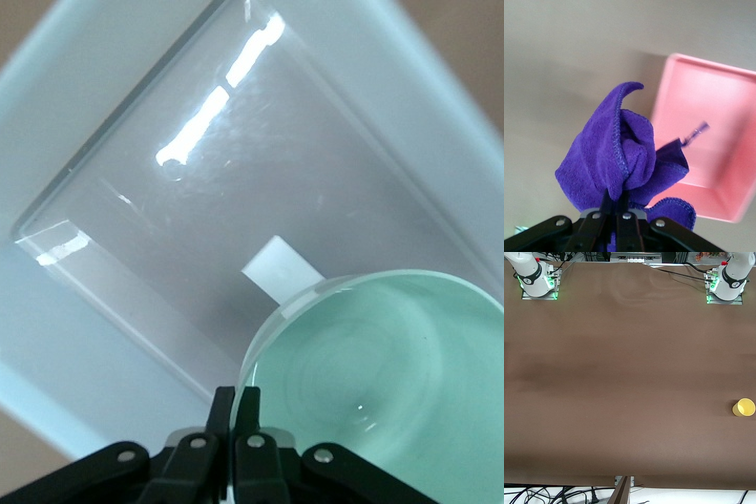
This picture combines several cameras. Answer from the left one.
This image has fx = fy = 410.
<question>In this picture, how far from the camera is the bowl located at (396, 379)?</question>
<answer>20.5 cm</answer>
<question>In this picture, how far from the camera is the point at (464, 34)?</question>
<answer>24.4 cm</answer>
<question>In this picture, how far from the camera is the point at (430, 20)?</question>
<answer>24.3 cm</answer>
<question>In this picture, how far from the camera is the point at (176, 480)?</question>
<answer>9.4 cm</answer>
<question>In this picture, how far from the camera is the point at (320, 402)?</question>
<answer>21.1 cm</answer>
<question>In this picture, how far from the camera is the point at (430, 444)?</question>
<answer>18.9 cm</answer>
